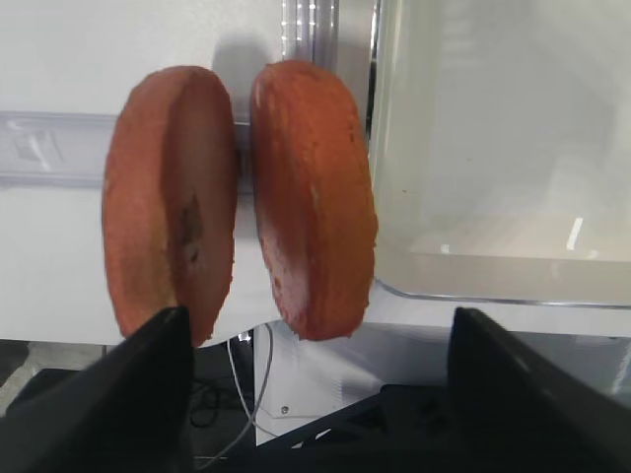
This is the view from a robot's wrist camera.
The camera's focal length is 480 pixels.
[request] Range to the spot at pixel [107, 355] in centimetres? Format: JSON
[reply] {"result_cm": 9.3}
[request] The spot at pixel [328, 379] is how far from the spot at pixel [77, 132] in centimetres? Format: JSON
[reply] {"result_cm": 43.3}
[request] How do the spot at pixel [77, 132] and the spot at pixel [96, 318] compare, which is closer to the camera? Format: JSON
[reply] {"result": "spot at pixel [77, 132]"}
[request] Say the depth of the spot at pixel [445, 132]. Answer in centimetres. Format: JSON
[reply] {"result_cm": 20.8}
